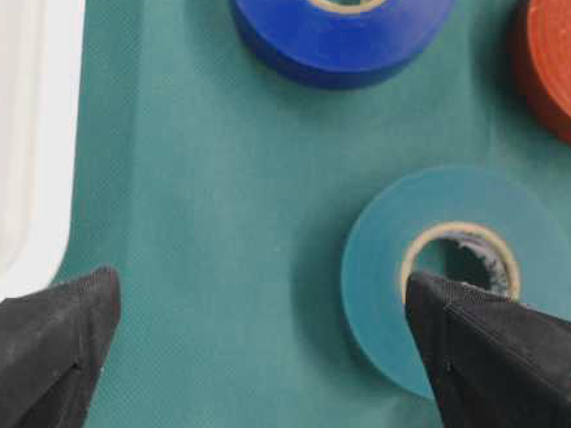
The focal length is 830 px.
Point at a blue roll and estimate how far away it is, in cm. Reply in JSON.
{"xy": [324, 43], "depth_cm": 25.9}
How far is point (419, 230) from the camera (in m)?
0.254
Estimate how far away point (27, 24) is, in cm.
27.0
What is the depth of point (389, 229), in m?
0.253
